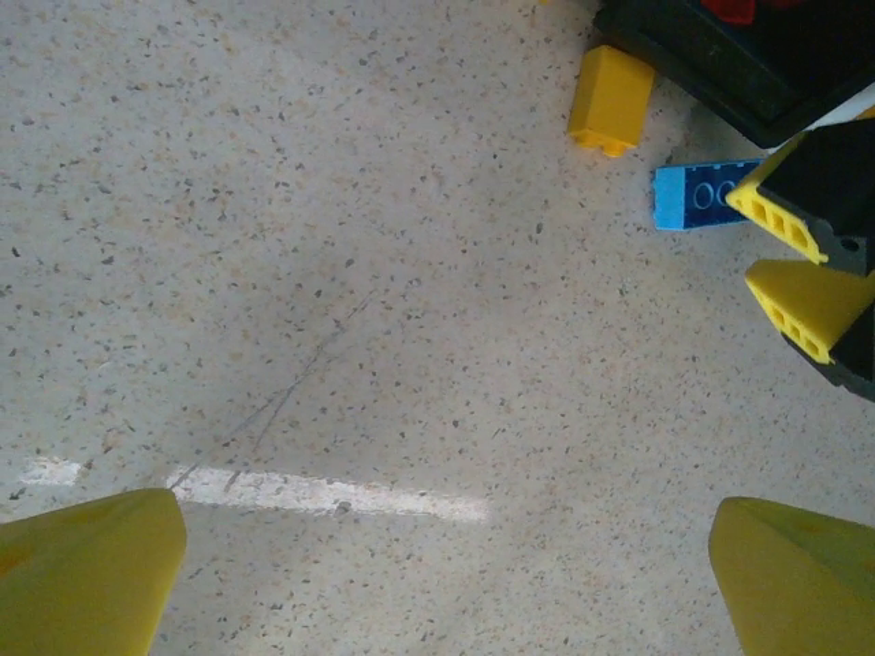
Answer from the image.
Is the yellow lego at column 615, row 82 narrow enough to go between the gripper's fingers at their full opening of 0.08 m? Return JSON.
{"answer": true}
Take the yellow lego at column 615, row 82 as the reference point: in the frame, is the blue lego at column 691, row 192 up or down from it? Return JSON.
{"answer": "down"}
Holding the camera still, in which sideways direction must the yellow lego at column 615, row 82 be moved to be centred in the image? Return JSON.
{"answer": "left"}
